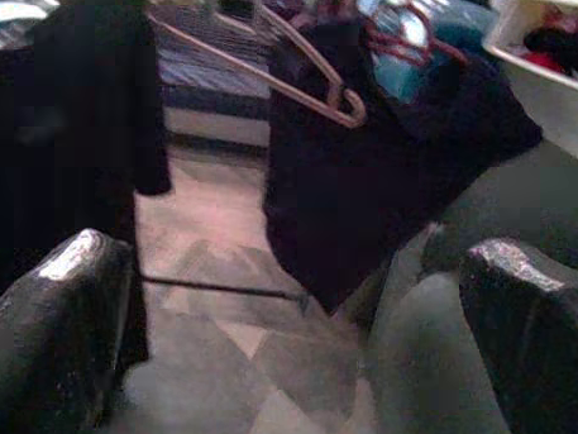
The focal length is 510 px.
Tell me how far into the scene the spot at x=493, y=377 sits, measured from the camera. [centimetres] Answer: Approximately 9.3 centimetres.
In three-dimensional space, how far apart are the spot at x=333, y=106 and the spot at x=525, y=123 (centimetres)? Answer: I'd say 18.7 centimetres.
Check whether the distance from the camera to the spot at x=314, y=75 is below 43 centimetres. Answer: Nope.
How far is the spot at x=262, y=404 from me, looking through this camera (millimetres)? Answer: Somewhere near 995 millimetres.
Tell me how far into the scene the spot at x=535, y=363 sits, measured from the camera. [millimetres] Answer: Around 80 millimetres.
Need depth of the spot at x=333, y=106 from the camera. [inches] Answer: That's 21.3 inches.
